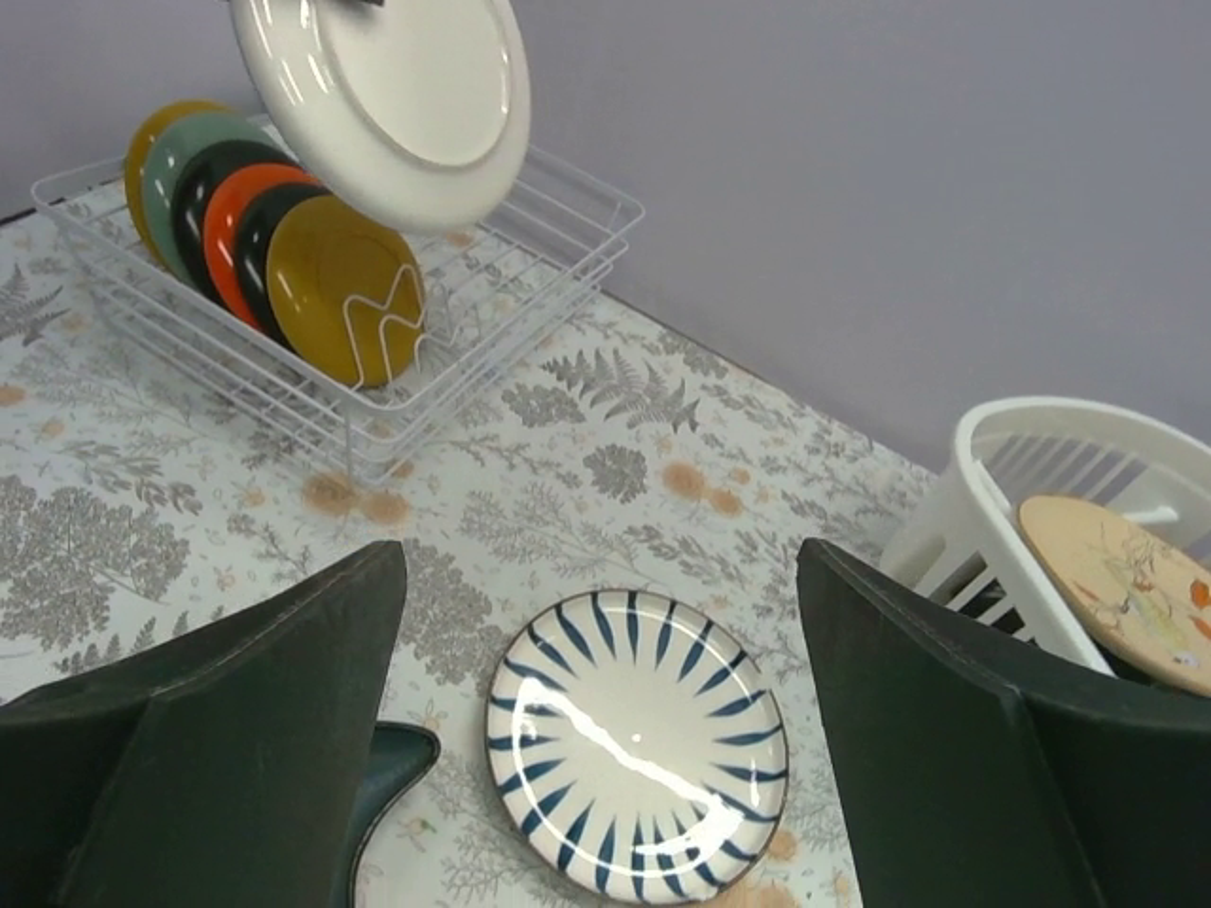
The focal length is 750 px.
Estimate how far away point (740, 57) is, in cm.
61.8
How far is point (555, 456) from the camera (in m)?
0.623
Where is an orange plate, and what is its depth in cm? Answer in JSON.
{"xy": [246, 184], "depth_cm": 55.8}
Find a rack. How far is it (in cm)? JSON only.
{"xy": [506, 282], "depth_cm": 74.9}
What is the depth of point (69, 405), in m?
0.527
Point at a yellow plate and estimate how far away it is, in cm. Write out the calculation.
Position in the image: (330, 254)
Endpoints: (269, 249), (417, 336)
Size in the image = sqrt((417 - 269)^2 + (336 - 249)^2) = 172 px
Actual size: about 13.0 cm
Distance from the camera = focal length * actual size / size in the image = 750 * 13.0 / 172 = 56.7 cm
